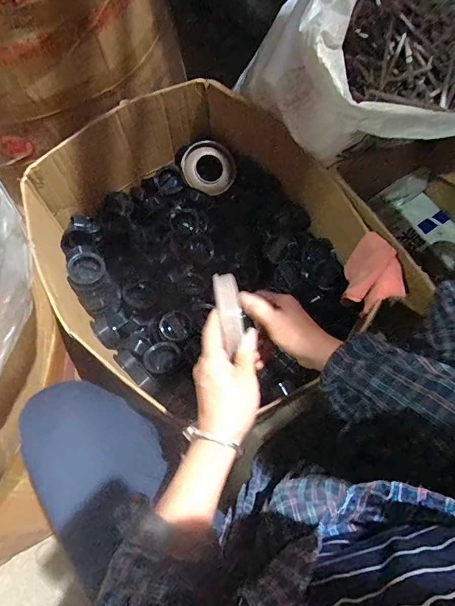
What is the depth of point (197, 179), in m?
0.877
